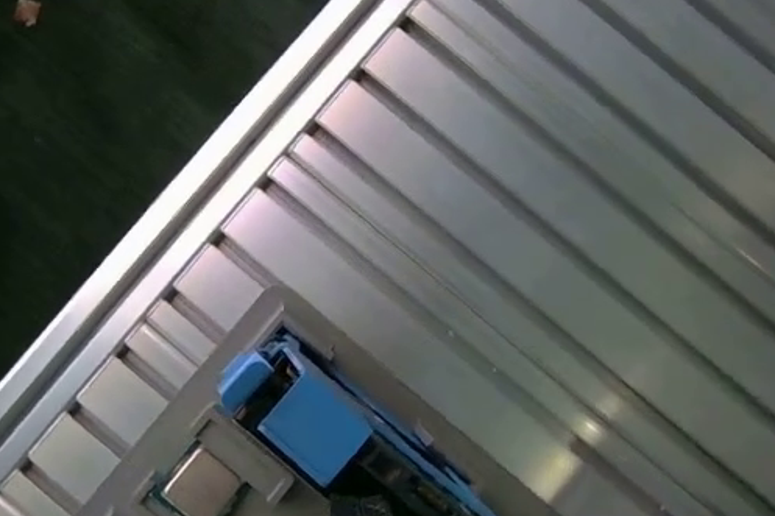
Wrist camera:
Q1. If the gripper fingers can only open to 0.7 inches, is the small square chip too wide to fit between them? True or false?
A1. True

Q2. which way should the small square chip move sideways to be horizontally centered in the image? one word please.
A2. Right

Q3. Versus the small square chip, is the disk further right or further left in the image?
A3. Right

Q4. i need to know: does the disk go farther from the camera or closer to the camera when it's moved to the small square chip?
A4. Farther

